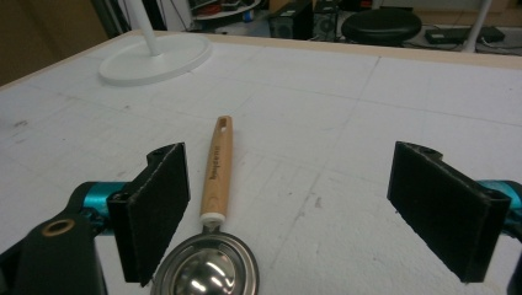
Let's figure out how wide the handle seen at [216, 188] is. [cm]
It's about 1.9 centimetres across.
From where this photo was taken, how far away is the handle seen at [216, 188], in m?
Roughly 0.220 metres.
